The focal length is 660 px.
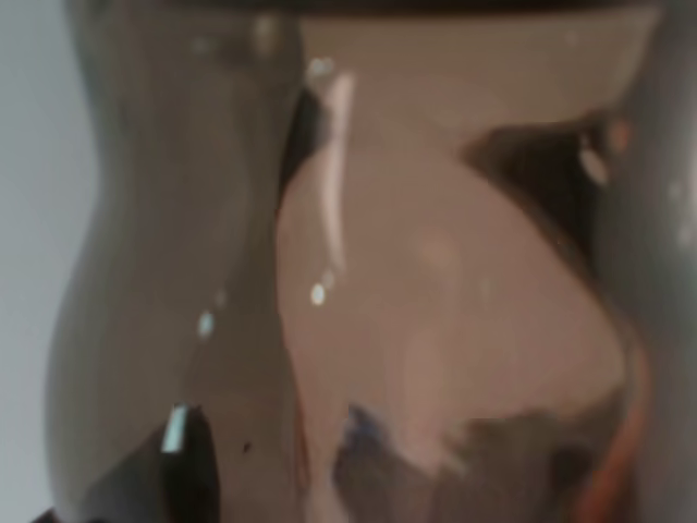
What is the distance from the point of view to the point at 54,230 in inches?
12.57

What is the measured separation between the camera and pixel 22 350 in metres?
0.317

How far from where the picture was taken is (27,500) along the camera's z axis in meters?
0.326

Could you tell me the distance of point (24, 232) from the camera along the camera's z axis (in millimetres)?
312

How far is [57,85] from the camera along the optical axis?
0.313 meters

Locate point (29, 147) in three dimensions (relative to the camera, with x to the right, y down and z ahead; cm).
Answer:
(-14.7, -5.1, 30.9)

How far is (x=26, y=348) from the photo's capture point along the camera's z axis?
1.040 ft

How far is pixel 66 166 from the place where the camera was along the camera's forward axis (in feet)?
1.046

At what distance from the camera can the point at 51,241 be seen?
1.046 feet

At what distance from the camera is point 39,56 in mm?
307

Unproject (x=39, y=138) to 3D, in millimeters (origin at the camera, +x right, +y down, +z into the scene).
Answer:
(-143, -55, 311)

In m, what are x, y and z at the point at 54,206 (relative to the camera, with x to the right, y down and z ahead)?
(-0.139, -0.024, 0.318)
